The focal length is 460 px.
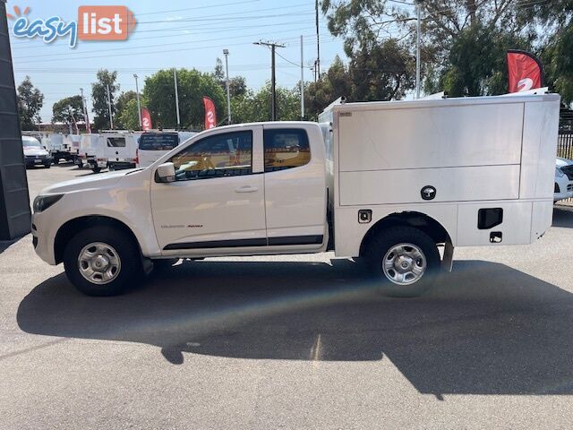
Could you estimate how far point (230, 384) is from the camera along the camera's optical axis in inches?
142

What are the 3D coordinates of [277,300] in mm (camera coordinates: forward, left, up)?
(5379, 109, -993)

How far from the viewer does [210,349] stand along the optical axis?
418 centimetres

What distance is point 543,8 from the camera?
23500 mm

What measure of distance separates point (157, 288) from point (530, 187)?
460 cm

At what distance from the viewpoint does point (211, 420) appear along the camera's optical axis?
314cm

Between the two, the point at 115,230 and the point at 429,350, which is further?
the point at 115,230

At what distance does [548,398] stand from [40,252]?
538 cm

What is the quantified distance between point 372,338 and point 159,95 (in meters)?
62.2

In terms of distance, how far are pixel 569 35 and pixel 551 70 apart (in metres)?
1.84

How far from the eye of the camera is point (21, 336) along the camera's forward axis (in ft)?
14.8

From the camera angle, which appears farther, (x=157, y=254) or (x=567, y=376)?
(x=157, y=254)

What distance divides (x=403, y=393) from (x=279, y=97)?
5649 cm

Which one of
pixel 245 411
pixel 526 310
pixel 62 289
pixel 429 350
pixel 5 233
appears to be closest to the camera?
pixel 245 411

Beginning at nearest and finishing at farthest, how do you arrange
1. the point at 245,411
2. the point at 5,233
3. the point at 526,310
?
the point at 245,411, the point at 526,310, the point at 5,233

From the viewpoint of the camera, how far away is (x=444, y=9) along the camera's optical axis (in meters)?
31.2

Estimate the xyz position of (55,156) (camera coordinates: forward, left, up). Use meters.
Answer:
(32.34, 16.11, 4.10)

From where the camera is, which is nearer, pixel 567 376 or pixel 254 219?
pixel 567 376

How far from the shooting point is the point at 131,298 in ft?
18.1

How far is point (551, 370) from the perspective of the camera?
146 inches

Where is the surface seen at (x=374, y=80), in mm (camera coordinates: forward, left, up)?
(34656, -6601, 10086)

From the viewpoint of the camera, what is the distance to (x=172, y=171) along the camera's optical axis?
5234mm

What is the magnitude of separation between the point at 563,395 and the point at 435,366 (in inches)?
35.6
